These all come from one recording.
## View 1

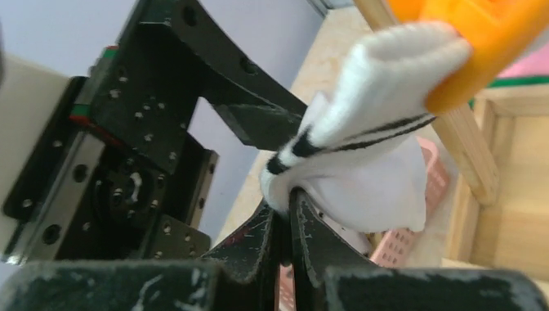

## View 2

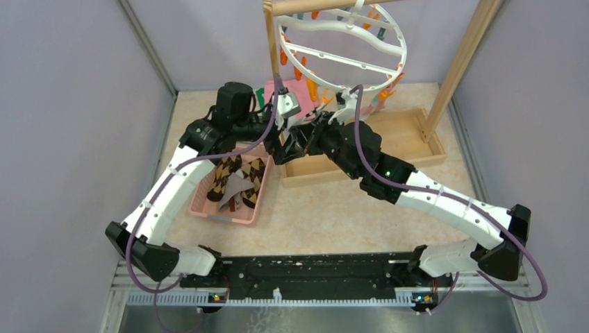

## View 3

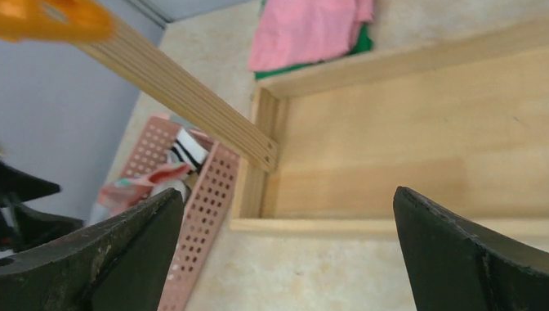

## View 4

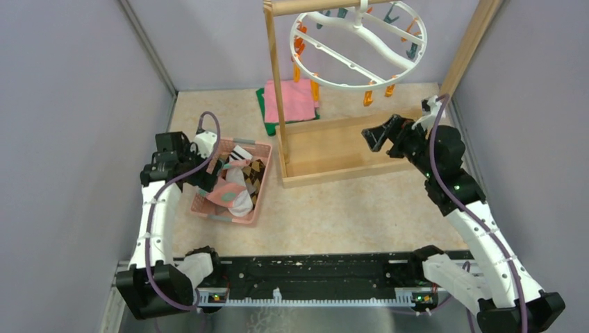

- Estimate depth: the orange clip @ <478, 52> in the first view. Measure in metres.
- 0.091 metres
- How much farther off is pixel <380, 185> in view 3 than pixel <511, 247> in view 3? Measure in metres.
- 0.352 metres
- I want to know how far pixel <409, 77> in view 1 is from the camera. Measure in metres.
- 0.087 metres
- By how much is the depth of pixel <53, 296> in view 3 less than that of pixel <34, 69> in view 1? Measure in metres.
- 0.038 metres
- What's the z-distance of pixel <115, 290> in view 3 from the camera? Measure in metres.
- 0.096 metres
